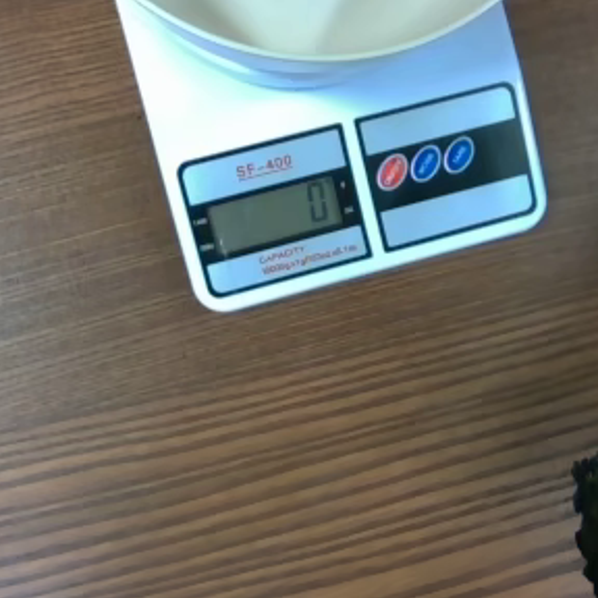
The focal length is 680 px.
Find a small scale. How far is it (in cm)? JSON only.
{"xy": [345, 179], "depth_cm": 27.2}
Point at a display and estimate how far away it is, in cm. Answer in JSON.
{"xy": [293, 210], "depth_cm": 27.1}
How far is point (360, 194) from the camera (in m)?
0.273
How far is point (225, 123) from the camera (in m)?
0.265
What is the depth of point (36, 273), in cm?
28.0
